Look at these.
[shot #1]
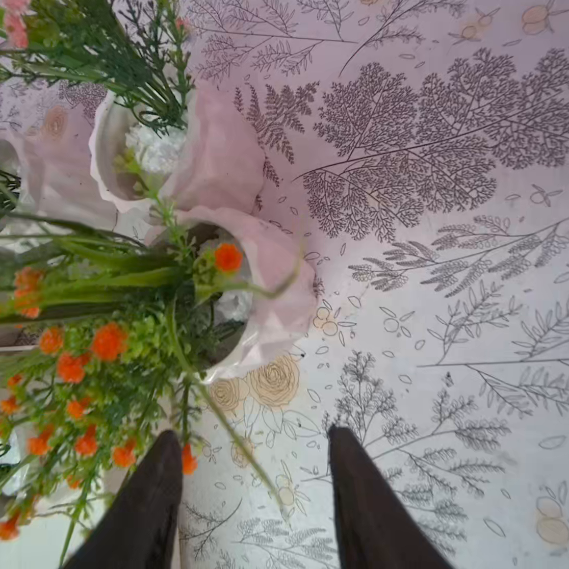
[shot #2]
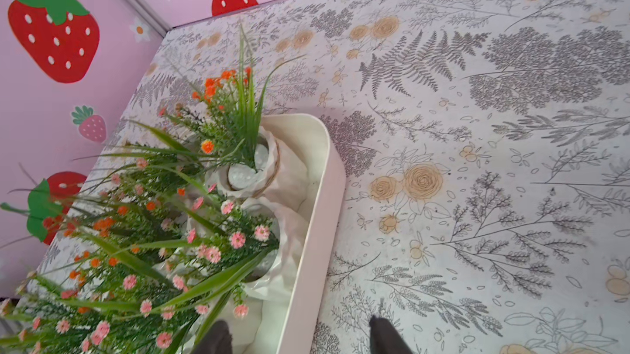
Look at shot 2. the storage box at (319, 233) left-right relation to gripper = right
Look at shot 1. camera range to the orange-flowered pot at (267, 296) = 16 centimeters
